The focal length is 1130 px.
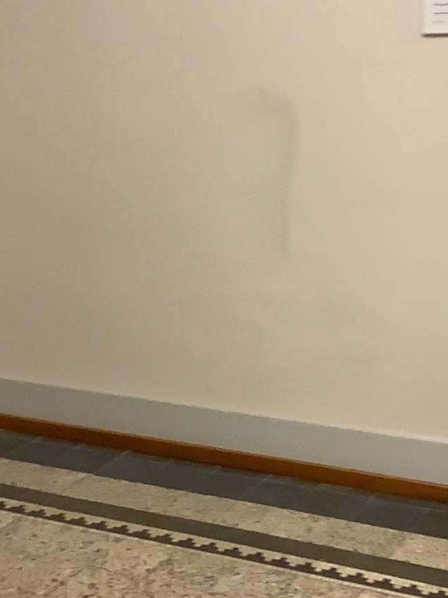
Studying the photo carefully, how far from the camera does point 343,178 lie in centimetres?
377

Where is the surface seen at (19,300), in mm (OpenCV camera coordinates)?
(-816, 9, 4529)

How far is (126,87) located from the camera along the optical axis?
4.09 metres

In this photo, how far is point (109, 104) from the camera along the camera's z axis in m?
4.13

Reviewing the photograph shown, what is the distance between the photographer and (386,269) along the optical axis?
3.76m

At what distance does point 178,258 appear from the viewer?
4.14 meters

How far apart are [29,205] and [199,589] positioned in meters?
1.80

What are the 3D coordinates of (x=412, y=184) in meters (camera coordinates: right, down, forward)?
(0.61, -0.37, 3.66)

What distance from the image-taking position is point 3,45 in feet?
14.1

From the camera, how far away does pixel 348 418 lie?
394 cm

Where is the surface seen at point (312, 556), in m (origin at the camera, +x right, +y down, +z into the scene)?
(0.27, 0.78, 3.41)

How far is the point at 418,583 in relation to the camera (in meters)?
3.21

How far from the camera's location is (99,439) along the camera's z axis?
4381 mm
